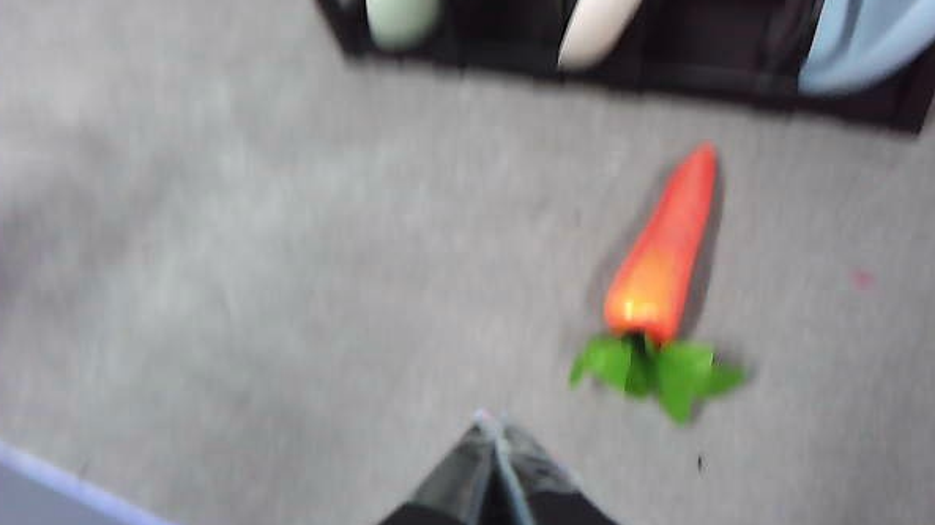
The carrot seen at [645, 301] lies to the gripper's right.
In the gripper's forward direction, the gap from the tips to the carrot seen at [645, 301] measures 21.6 centimeters.
